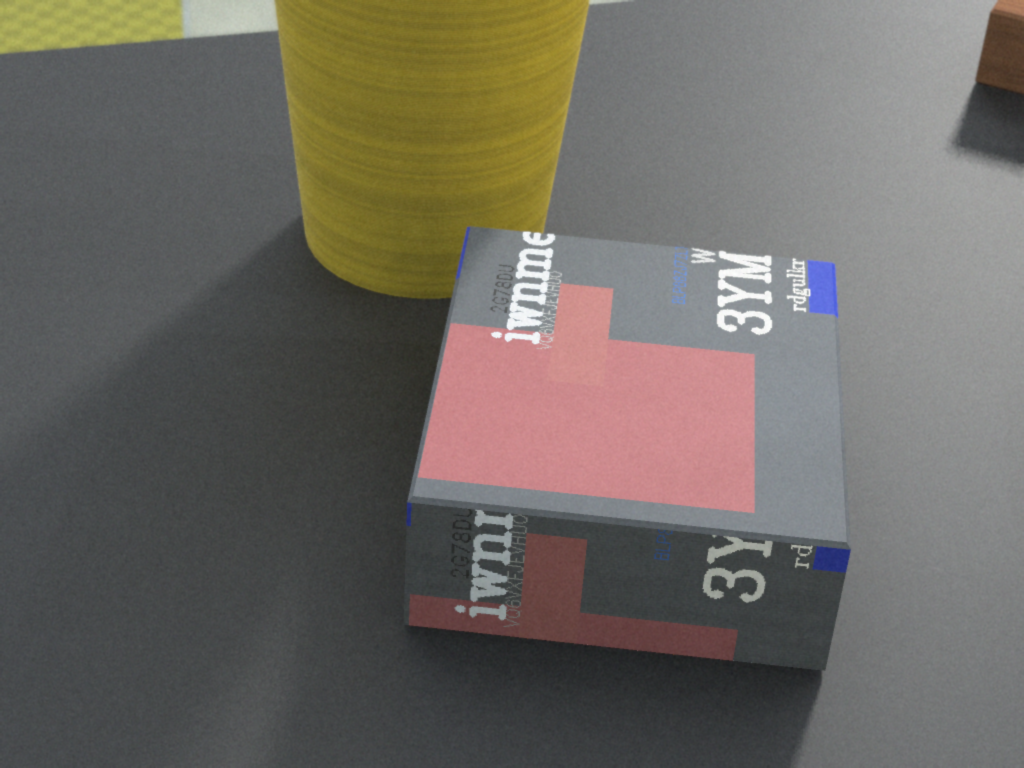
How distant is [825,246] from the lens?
17.52 inches

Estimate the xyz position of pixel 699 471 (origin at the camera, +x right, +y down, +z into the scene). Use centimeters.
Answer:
(3.1, 1.5, 33.4)

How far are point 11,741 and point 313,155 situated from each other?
0.472ft

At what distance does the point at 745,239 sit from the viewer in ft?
1.462

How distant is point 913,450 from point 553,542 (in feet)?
0.313

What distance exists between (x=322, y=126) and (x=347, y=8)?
0.103 ft

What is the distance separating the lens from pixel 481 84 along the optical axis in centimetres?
38.5

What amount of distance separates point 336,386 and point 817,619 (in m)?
0.113

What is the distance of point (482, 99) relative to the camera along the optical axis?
1.273 feet

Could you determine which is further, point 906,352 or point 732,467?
point 906,352

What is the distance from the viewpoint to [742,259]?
0.386m

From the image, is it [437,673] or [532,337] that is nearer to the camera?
[437,673]

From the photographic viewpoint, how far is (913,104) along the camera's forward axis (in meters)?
0.500

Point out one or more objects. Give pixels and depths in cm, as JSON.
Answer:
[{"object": "box", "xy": [634, 452], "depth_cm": 33.7}]

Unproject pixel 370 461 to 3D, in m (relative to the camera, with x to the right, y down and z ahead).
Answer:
(-0.027, 0.015, 0.377)

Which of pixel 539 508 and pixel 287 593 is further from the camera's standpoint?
pixel 287 593

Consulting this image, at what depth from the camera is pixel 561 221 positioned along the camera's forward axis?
44.7 centimetres

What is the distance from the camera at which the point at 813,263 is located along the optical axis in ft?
1.266
